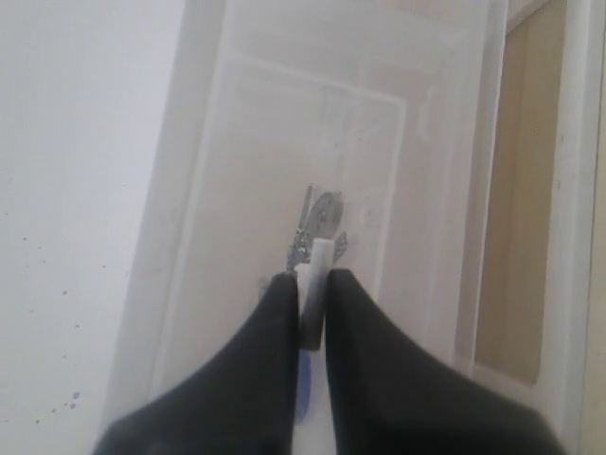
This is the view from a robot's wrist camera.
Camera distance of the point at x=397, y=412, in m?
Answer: About 0.057 m
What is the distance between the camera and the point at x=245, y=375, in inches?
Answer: About 2.7 in
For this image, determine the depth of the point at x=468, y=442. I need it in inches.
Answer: About 1.9 in
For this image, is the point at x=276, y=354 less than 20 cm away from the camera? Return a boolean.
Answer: True
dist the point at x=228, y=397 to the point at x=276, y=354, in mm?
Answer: About 16 mm
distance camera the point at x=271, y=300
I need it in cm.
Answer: About 9.9 cm
